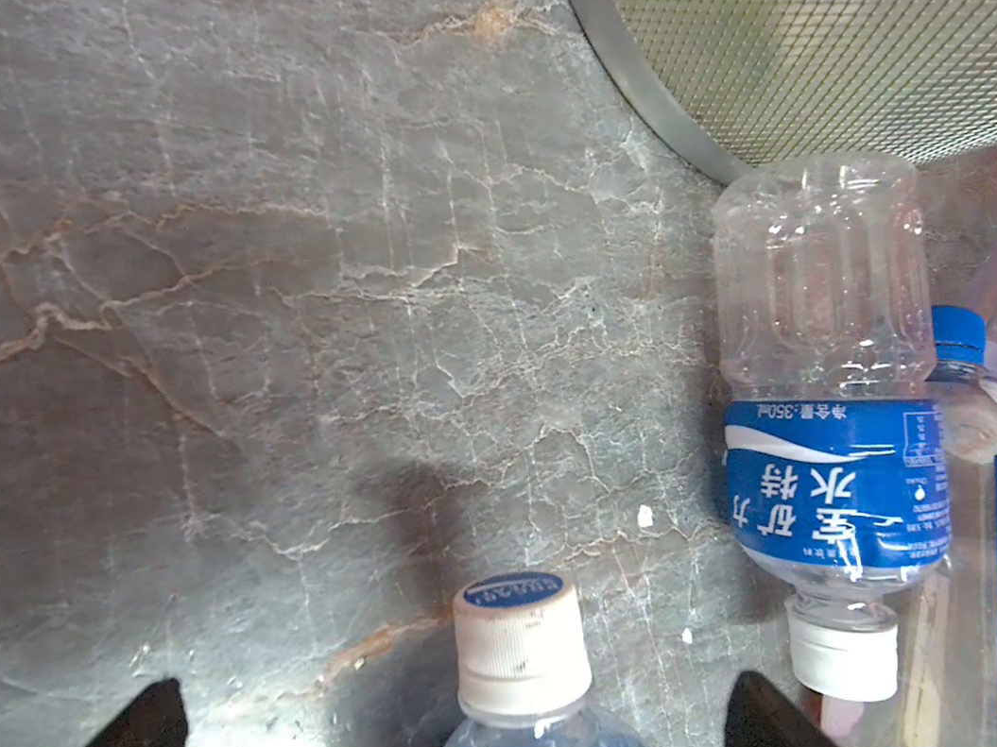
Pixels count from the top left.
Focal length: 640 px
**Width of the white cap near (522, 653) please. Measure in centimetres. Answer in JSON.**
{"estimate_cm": 2.8}

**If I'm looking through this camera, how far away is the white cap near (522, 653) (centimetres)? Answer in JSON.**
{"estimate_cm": 14.0}

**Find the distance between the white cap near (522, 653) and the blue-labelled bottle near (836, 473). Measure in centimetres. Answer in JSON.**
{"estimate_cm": 11.4}

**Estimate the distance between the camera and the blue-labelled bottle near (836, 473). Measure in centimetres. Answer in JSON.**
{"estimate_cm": 19.0}

